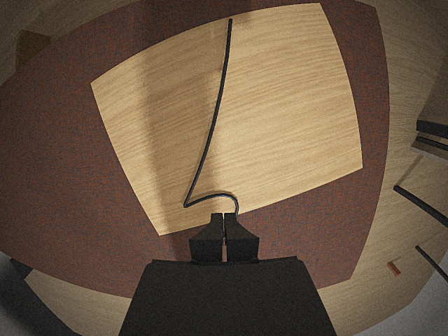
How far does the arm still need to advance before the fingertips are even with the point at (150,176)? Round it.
13 cm.

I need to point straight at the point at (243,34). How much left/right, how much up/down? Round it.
Right 3 cm; up 20 cm.

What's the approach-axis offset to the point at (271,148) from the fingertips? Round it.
12 cm.

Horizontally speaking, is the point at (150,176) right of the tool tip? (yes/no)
No.

